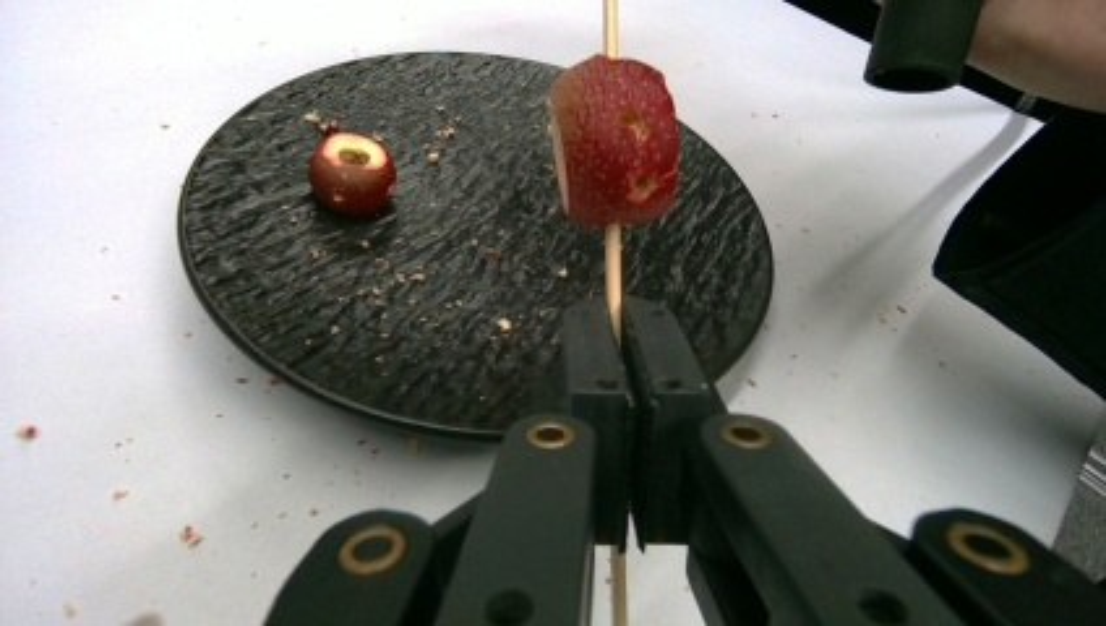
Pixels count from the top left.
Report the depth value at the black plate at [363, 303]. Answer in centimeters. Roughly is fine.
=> 18 cm
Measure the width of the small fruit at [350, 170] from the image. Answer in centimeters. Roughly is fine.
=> 3 cm
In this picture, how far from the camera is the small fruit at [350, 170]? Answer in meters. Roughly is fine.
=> 0.20 m
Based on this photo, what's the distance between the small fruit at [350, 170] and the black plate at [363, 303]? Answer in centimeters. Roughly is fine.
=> 5 cm
